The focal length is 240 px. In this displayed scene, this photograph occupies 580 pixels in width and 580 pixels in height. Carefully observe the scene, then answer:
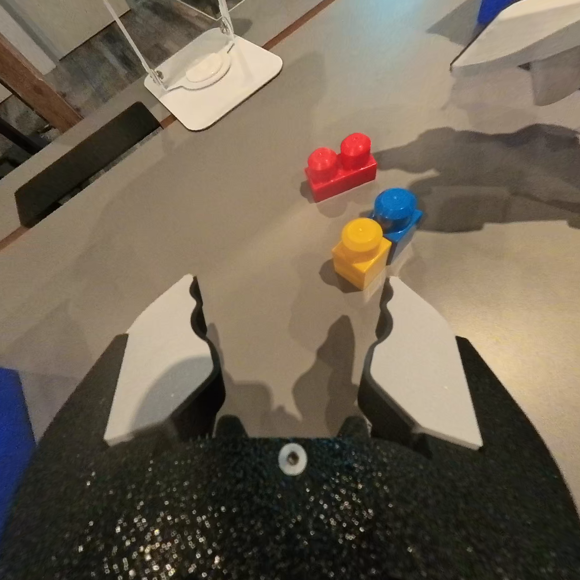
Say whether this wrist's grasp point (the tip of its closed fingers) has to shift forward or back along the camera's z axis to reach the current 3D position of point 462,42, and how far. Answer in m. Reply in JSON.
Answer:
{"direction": "forward", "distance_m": 0.140}

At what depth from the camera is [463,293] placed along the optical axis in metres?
0.189

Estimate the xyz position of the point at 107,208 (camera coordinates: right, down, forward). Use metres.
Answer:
(-0.247, -0.110, 0.329)

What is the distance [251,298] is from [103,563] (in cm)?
19.6

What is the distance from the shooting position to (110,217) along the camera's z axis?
0.322 m

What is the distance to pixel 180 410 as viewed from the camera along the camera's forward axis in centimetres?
6.2

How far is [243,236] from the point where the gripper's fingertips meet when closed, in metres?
0.135

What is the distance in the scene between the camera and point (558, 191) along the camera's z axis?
0.199 meters

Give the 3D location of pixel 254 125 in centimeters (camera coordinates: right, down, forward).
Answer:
(-4.7, -21.5, 31.9)

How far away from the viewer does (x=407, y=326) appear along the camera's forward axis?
89 mm

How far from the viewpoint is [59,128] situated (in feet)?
5.915

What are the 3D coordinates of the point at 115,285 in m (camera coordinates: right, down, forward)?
(-0.198, -0.005, 0.276)

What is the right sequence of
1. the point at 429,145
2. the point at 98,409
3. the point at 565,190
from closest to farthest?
1. the point at 98,409
2. the point at 565,190
3. the point at 429,145

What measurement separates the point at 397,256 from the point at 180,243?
22.9 centimetres

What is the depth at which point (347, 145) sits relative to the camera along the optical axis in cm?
21.9

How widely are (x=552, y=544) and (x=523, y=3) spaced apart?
187 mm

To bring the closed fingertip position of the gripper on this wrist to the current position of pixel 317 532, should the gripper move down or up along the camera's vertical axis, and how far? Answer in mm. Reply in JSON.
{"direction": "down", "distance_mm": 50}

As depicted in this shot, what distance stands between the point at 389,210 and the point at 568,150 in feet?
0.620

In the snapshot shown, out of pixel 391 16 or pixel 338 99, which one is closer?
pixel 338 99

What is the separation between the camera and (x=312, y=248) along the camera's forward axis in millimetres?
235

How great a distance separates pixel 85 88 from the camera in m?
2.086

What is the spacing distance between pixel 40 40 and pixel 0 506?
3.941 meters

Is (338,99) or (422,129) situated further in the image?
(338,99)

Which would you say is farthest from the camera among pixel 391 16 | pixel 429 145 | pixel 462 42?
pixel 391 16

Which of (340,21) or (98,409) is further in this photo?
(340,21)

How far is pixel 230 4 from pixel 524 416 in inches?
121.32

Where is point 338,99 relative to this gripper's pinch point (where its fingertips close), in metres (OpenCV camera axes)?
(0.059, -0.226, 0.156)
